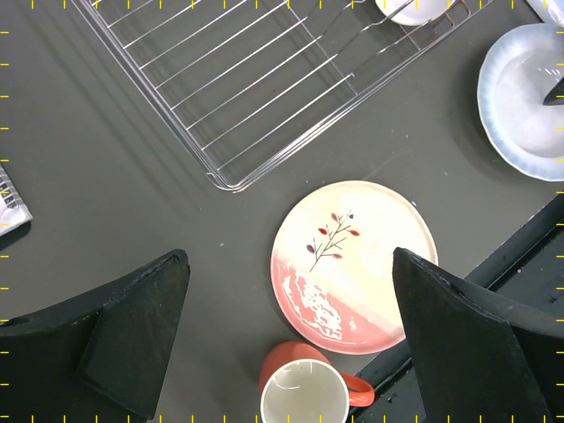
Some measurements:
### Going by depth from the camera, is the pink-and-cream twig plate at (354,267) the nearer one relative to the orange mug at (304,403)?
No.

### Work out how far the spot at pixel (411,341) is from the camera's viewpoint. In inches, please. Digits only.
4.9

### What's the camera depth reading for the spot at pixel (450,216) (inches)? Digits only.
18.1

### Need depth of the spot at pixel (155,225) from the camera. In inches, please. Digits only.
16.4

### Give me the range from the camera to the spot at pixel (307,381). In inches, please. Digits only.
15.9

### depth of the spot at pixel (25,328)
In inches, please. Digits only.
2.8

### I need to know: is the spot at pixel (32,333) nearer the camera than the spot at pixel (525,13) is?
Yes.

